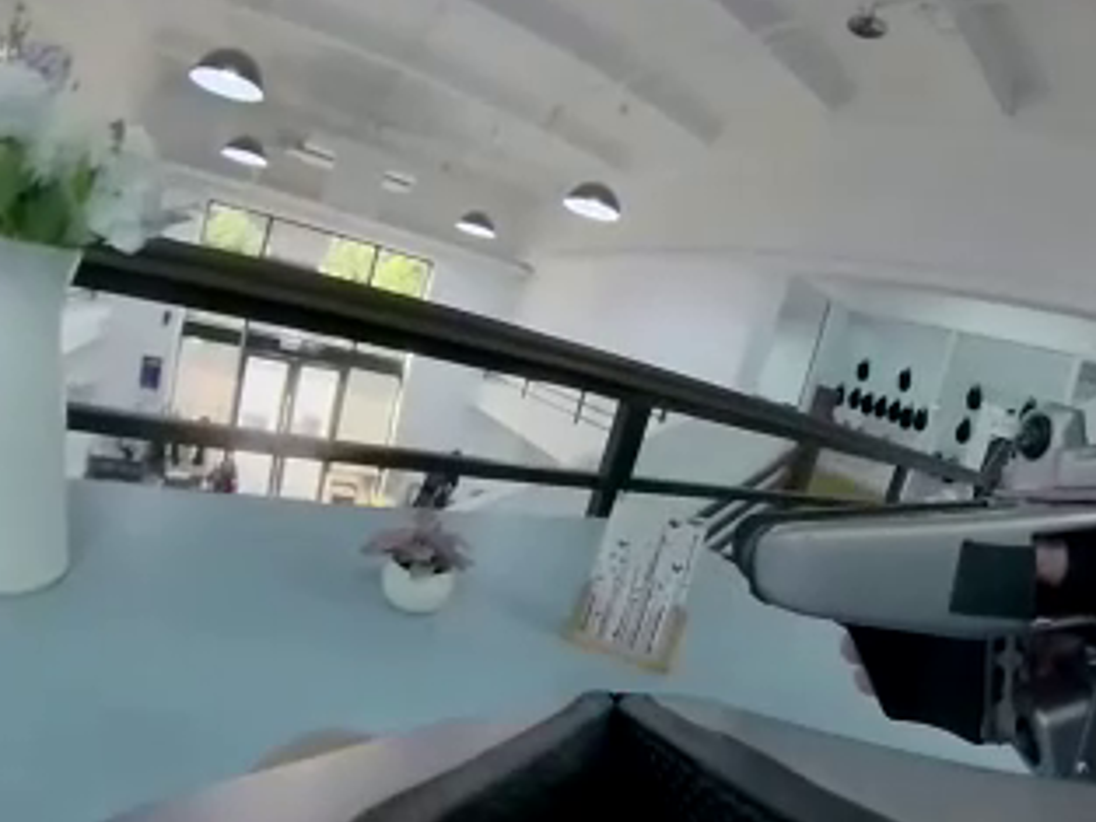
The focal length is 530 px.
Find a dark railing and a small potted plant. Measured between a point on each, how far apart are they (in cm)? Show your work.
Dark railing: at (316, 299), depth ≈ 60.1 cm
Small potted plant: at (425, 557), depth ≈ 40.6 cm
Offset in the image plane ≈ 34.9 cm
Depth offset = 60.1 − 40.6 = 19.5 cm
Distance = √(offset in the image plane² + depth offset²) = √(34.9² + 19.5²) = 40.0 cm
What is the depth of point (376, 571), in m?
0.47
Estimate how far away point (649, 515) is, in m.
0.48
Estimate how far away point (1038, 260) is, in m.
2.93
